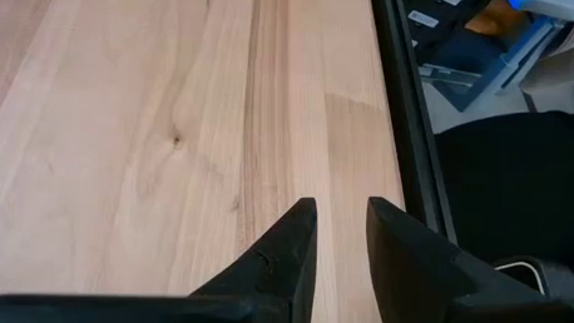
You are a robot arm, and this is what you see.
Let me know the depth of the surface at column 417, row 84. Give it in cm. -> I'd estimate 27.6 centimetres.
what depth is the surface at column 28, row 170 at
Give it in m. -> The depth is 0.152 metres.
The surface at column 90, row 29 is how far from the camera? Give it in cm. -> Maybe 18.9 centimetres.
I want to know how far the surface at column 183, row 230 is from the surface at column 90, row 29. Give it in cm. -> Around 10.6 centimetres, point to point.
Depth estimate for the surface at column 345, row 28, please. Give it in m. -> That's 0.274 metres.
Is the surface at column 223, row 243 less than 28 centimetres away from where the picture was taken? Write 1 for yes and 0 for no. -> 1
